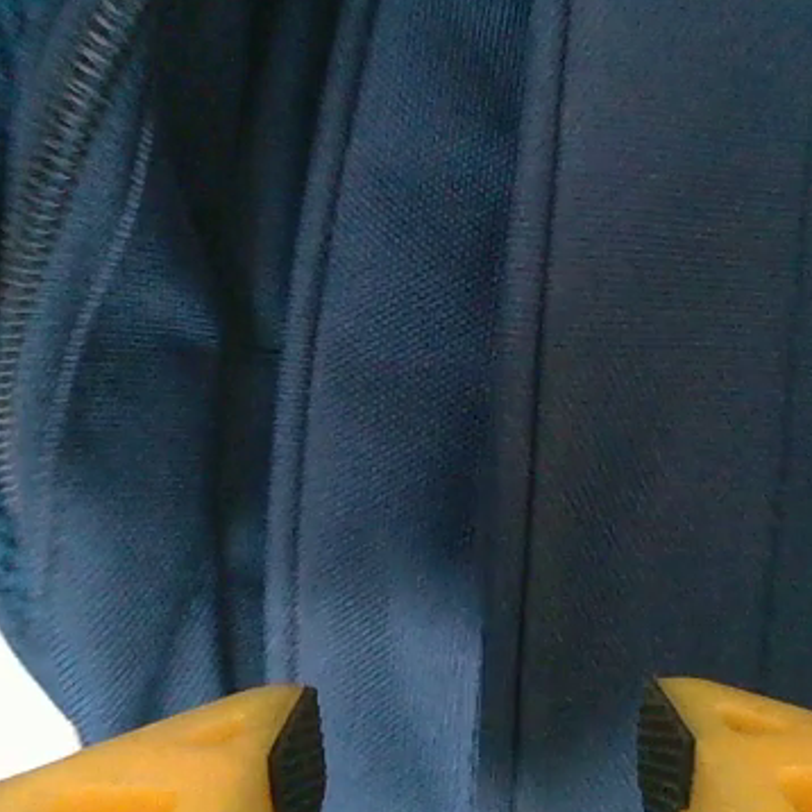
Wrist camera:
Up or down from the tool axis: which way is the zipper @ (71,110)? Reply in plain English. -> To aim directly at the zipper @ (71,110), the end effector must shift, in its own frame, up.
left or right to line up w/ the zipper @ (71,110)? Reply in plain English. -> With the gripper as reference, the zipper @ (71,110) sits to the left.
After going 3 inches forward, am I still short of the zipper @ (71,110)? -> no
